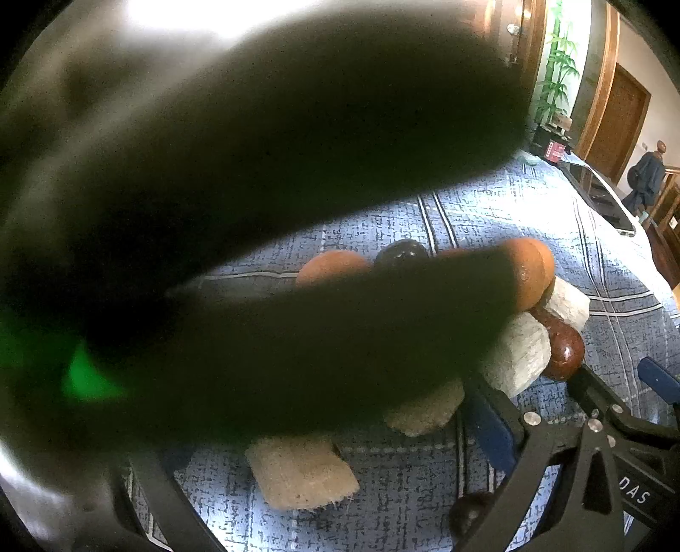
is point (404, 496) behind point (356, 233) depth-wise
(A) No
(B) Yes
(A) No
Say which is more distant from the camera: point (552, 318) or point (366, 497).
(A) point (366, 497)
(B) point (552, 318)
(B) point (552, 318)
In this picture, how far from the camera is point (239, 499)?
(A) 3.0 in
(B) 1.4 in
(A) 3.0 in
